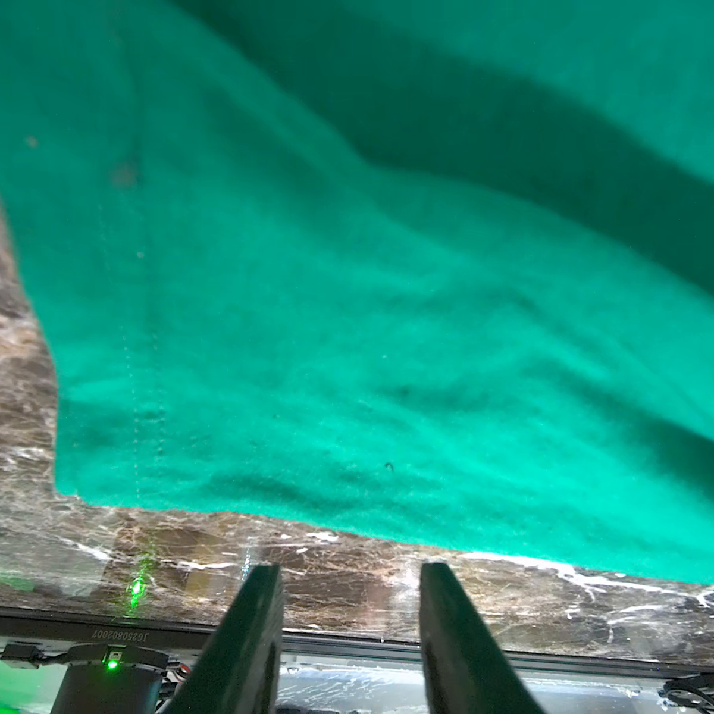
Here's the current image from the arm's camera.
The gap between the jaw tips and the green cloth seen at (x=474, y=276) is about 7.2 centimeters.
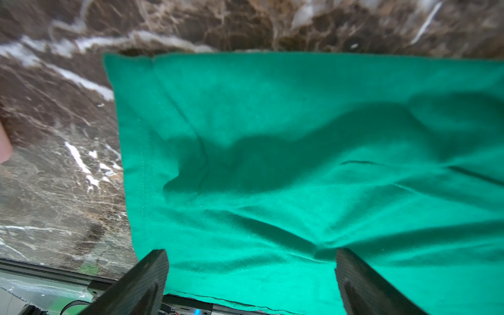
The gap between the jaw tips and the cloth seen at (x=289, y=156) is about 5.6 centimeters.
